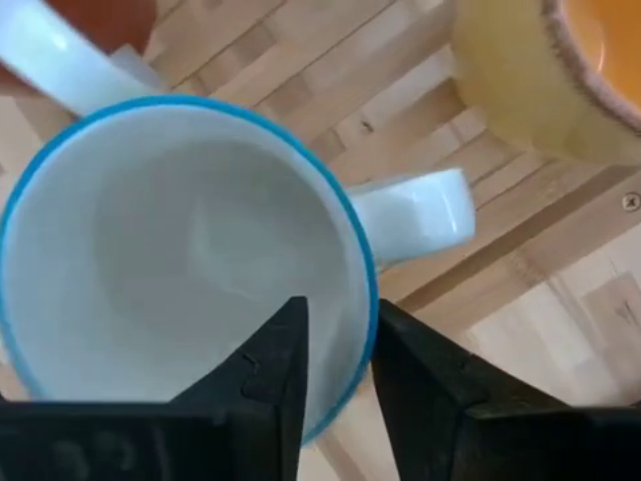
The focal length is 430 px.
sideways alignment to the mug at (589, 74) = right by 4.3 centimetres
Gripper-view vertical move to the mug at (589, 74) = up
